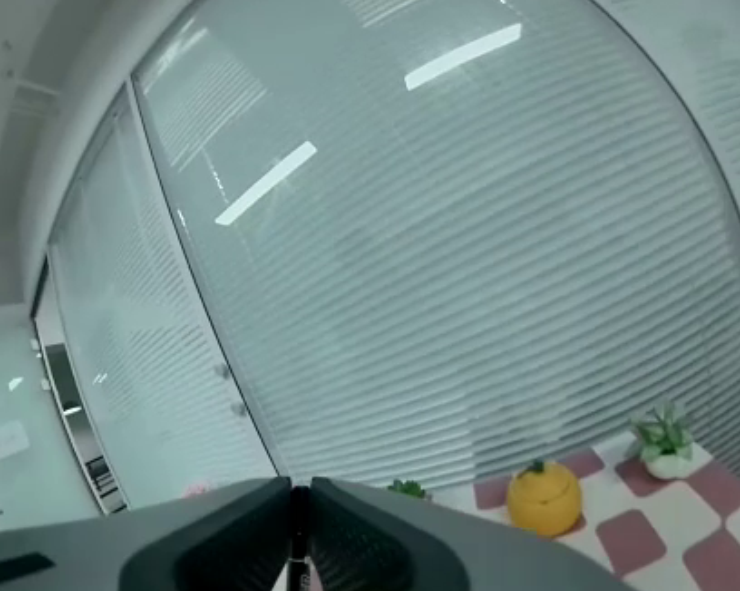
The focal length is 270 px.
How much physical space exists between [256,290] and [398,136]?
1.308ft

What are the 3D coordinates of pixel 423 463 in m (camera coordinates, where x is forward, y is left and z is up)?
(0.452, -0.110, -0.301)

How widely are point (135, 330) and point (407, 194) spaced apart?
2.845 feet

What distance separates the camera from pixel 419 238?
0.466m

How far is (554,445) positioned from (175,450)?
0.978m

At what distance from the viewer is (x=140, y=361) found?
66.4cm

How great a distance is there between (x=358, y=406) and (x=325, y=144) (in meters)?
0.503

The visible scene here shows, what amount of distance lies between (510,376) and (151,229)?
939mm

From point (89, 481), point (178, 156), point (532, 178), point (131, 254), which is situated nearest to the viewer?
point (532, 178)

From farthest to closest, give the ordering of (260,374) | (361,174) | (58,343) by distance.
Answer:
(58,343)
(260,374)
(361,174)

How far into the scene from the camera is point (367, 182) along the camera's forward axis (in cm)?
48.8

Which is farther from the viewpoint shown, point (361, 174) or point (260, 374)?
point (260, 374)

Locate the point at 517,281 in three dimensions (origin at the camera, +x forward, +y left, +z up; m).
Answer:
(0.427, -0.231, 0.026)

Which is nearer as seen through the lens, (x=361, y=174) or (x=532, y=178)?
(x=532, y=178)

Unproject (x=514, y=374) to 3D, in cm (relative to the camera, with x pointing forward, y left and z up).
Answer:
(42.4, -23.7, -11.8)

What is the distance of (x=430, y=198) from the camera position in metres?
0.462

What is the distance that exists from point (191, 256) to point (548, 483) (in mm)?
799

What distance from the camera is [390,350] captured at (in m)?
0.474

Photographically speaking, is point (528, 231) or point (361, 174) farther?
point (361, 174)

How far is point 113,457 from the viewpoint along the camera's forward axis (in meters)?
0.749

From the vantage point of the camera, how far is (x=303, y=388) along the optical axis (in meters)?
0.515

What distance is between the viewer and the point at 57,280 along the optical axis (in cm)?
89.4

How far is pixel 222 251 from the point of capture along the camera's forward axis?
568mm
